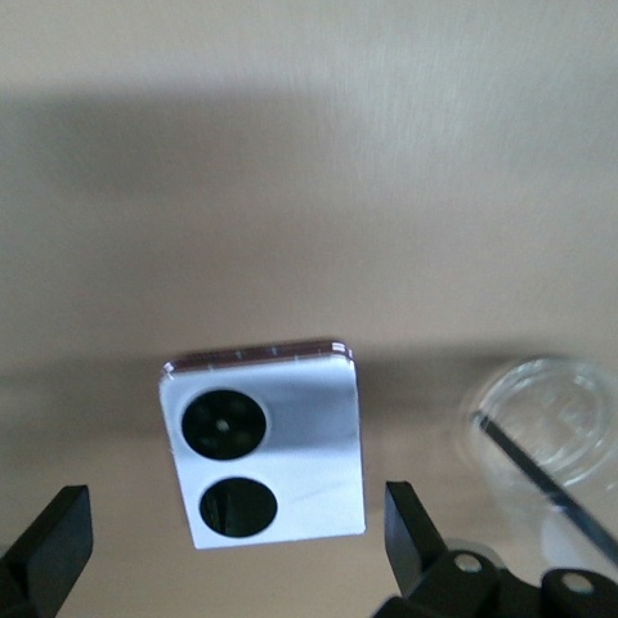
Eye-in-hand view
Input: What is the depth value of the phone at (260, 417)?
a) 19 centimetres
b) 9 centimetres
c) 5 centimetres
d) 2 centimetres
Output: a) 19 centimetres
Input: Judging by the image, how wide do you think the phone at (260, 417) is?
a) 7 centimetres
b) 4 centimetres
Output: a) 7 centimetres
